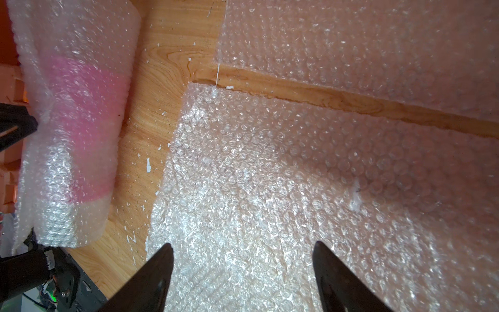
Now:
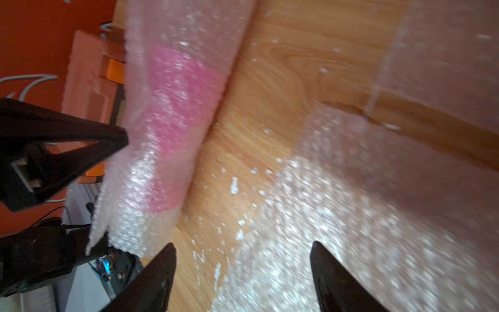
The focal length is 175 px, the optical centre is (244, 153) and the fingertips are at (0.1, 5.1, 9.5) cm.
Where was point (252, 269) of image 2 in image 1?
[167, 225]
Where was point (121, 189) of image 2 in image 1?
[40, 185]
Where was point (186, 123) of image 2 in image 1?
[94, 116]
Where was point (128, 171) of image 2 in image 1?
[44, 166]
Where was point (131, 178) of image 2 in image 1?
[48, 171]
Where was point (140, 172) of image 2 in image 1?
[56, 164]
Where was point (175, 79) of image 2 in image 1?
[75, 81]
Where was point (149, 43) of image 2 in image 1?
[42, 54]
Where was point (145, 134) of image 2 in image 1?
[55, 130]
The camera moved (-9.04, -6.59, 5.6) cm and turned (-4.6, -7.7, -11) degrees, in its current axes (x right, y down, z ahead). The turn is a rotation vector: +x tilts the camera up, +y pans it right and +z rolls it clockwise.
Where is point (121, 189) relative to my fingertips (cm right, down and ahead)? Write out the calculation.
In image 1: (40, 185)
Lens distortion: small
With the camera's turn undone = (40, 185) rotated by (4.6, 7.7, 11) degrees = (88, 135)
Disparity in y = 135 - 189 = -54 px
Pixels from centre = 135 - 153 = -18 px
Depth = (focal length * move down - pixels from centre * move ahead) / disparity = (175 * (-6.59) - (-18) * 5.6) / (-54) = (-1153.25 - (-100.8)) / (-54) = -1052.45 / (-54) = 19.5 cm
Right of the camera: about -13.8 cm
Down from the camera: about 3.8 cm
Offset = (right, down, depth) - fingertips = (-13.8, 3.8, 19.5) - (0.1, 5.1, 9.5) = (-13.9, -1.3, 10.0) cm
If I closed now, would that point be between the fingertips? no
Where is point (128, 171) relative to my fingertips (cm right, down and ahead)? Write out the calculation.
In image 1: (44, 166)
Lens distortion: small
With the camera's turn undone = (44, 166) rotated by (4.6, 7.7, 11) degrees = (93, 120)
Disparity in y = 120 - 171 = -51 px
Pixels from centre = 120 - 153 = -33 px
Depth = (focal length * move down - pixels from centre * move ahead) / disparity = (175 * (-6.59) - (-33) * 5.6) / (-51) = (-1153.25 - (-184.8)) / (-51) = -968.45 / (-51) = 19.0 cm
Right of the camera = (x - centre x) * depth / focal length = (128 - 244) * 19.0 / 175 = -12.6 cm
Down from the camera = (y - centre y) * depth / focal length = (171 - 153) * 19.0 / 175 = 2.0 cm
Offset = (right, down, depth) - fingertips = (-12.6, 2.0, 19.0) - (0.1, 5.1, 9.5) = (-12.7, -3.1, 9.5) cm
If I closed now, would that point be between the fingertips? no
